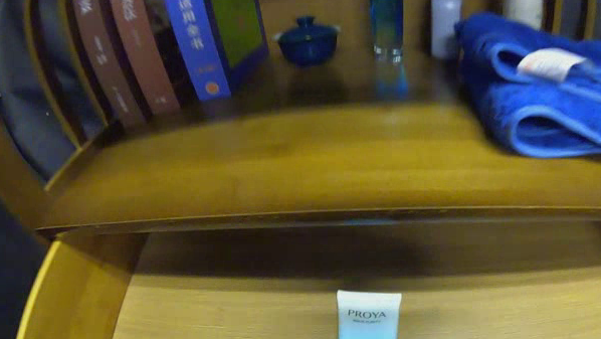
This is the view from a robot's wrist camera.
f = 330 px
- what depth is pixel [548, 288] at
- 19.6 cm
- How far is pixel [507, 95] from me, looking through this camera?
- 16.1 cm
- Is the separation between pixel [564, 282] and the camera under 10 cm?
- no
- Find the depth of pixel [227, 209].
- 17.2 cm
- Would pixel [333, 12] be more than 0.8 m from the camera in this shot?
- no
